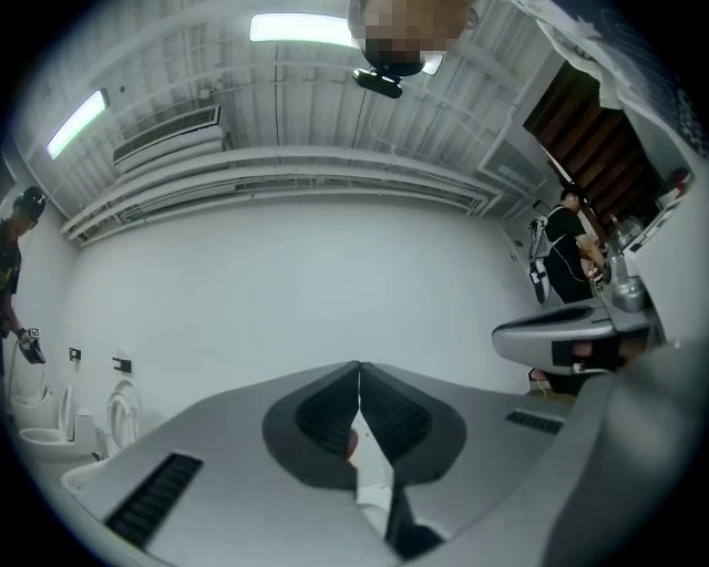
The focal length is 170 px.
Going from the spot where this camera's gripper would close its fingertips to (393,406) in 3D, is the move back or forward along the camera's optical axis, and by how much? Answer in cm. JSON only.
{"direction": "back", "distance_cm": 3.6}

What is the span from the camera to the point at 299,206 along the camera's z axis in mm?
1524

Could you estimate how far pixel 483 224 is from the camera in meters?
2.249

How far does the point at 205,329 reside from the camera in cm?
89.8

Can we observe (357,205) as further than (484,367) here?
Yes

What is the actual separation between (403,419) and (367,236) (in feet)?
5.100

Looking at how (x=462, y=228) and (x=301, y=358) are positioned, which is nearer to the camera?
(x=301, y=358)

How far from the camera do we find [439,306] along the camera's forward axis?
4.494 ft

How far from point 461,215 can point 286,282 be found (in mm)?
2516

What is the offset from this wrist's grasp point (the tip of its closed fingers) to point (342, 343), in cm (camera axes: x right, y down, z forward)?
(-9.2, 35.2, 96.9)

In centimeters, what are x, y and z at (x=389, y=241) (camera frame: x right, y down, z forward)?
(32.7, -40.1, 156.7)

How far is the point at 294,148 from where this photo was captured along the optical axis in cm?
111.4

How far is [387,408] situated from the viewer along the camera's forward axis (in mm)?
79

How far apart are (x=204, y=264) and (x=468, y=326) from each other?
7.667ft

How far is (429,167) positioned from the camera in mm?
1492

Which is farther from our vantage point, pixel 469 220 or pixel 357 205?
pixel 469 220

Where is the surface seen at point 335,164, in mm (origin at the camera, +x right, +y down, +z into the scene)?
(-194, -1136, 1392)

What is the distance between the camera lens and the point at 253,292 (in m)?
1.086

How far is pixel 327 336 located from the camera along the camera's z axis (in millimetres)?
1081

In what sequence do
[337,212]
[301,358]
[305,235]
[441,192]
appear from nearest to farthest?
1. [301,358]
2. [305,235]
3. [337,212]
4. [441,192]

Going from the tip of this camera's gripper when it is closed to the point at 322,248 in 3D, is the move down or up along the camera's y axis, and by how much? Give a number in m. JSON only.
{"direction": "up", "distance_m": 0.346}

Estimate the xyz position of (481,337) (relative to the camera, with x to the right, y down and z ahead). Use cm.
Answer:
(119.1, 51.1, 132.7)

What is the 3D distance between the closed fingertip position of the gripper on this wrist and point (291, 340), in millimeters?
1050

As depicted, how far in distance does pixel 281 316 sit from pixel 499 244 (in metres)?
3.067

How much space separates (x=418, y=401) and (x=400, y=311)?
126.1cm

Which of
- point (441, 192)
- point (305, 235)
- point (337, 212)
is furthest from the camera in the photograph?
point (441, 192)

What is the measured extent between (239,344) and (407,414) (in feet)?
3.951
